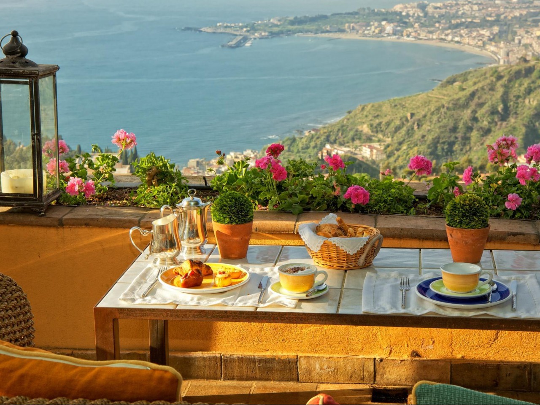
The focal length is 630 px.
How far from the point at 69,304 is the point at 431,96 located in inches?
654

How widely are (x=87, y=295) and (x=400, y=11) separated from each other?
20.5 metres

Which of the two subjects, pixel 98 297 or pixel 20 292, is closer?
pixel 20 292

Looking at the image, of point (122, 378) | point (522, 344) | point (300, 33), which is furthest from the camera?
point (300, 33)

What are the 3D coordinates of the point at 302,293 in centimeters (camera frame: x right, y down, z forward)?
(9, 24, 167)

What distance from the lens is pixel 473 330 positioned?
2564mm

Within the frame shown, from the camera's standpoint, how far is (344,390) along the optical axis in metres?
2.61

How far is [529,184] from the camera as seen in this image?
9.12ft

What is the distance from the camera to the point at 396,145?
13562 mm

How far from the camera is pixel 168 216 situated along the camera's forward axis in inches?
77.5

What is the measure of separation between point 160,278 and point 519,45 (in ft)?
64.3

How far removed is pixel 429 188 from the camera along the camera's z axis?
311cm

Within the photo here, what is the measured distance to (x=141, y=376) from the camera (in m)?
1.05

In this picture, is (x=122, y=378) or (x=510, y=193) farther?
(x=510, y=193)

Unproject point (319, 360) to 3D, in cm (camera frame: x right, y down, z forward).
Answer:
(21, 66, 267)

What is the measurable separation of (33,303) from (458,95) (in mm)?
15236

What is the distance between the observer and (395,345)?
2617 mm

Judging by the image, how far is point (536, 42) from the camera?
18891mm

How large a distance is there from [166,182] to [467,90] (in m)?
14.9

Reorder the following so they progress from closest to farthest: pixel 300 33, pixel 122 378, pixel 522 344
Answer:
1. pixel 122 378
2. pixel 522 344
3. pixel 300 33

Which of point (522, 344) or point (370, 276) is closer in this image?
point (370, 276)

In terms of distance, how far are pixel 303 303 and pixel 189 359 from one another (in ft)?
4.07

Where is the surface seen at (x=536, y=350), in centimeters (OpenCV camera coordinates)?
(108, 60, 255)
